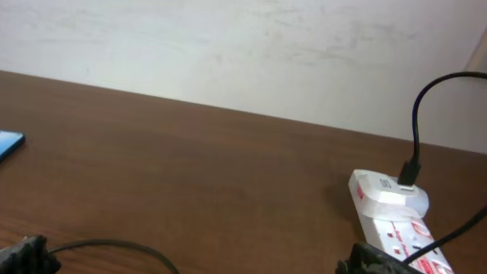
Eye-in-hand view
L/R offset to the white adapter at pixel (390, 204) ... 20.0 centimetres right
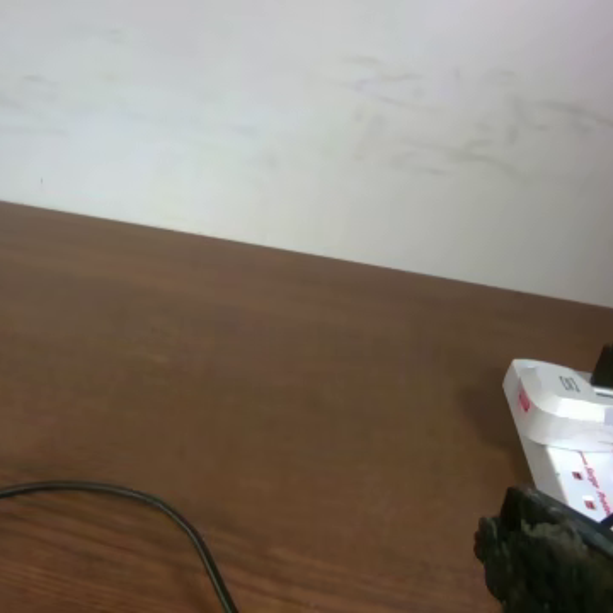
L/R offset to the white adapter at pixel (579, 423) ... 20.3 centimetres right
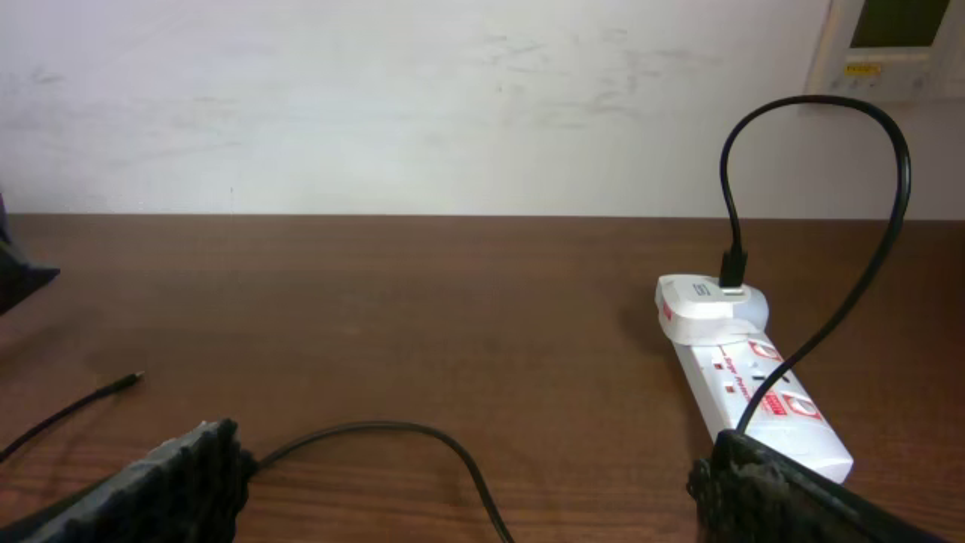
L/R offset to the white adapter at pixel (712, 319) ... 16.1 centimetres right
